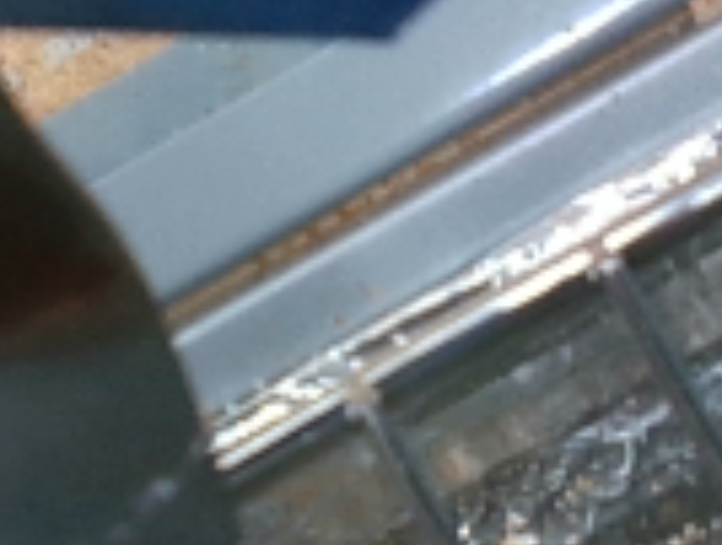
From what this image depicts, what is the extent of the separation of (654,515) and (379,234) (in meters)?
0.044

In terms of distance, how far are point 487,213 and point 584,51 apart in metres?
0.023

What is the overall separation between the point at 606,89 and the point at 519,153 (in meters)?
0.010

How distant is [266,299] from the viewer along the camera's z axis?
0.155 m

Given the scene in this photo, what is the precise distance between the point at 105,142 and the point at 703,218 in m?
0.074

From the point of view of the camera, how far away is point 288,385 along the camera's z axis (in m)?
0.153

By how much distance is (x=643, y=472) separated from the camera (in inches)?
6.82

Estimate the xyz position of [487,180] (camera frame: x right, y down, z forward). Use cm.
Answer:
(1.2, -0.9, 15.6)

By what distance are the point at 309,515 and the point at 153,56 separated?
0.049m

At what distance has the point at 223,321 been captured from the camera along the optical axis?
0.155 metres

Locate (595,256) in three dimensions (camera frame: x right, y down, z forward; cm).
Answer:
(1.5, -0.1, 10.6)

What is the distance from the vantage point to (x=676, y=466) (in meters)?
0.174

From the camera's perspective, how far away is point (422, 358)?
0.106m

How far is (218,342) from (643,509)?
0.164 feet

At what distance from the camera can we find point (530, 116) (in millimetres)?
164

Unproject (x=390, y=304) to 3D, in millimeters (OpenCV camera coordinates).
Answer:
(3, 3, 154)

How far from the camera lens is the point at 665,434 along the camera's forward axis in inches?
6.82

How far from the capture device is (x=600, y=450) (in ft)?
0.564
